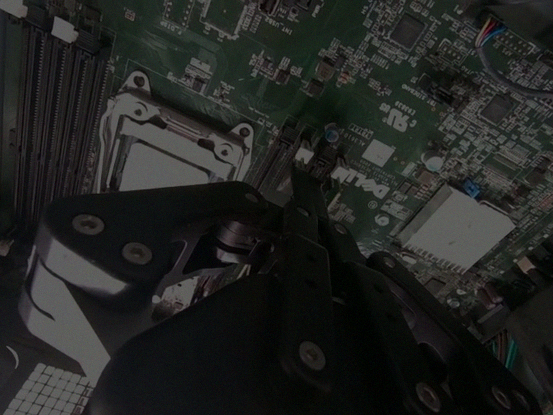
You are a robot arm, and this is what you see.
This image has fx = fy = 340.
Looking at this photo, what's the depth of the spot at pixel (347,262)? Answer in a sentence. Looking through the camera, the spot at pixel (347,262) is about 0.105 m away.
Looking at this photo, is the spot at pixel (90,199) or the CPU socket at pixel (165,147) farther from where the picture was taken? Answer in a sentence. Comparing the spot at pixel (90,199) with the CPU socket at pixel (165,147), the object at greater depth is the CPU socket at pixel (165,147).
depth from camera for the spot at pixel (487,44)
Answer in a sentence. The image puts the spot at pixel (487,44) at a depth of 0.147 m.
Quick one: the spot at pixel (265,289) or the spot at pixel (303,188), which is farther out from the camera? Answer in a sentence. Of the spot at pixel (303,188) and the spot at pixel (265,289), the one sitting further away is the spot at pixel (303,188).
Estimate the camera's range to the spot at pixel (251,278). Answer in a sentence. The z-distance from the camera to the spot at pixel (251,278) is 0.088 m.
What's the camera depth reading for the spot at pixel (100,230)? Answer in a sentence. Relative to the camera, the spot at pixel (100,230) sits at a depth of 0.074 m.
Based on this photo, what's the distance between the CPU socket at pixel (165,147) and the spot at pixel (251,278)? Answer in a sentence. The CPU socket at pixel (165,147) and the spot at pixel (251,278) sit about 0.113 m from each other.
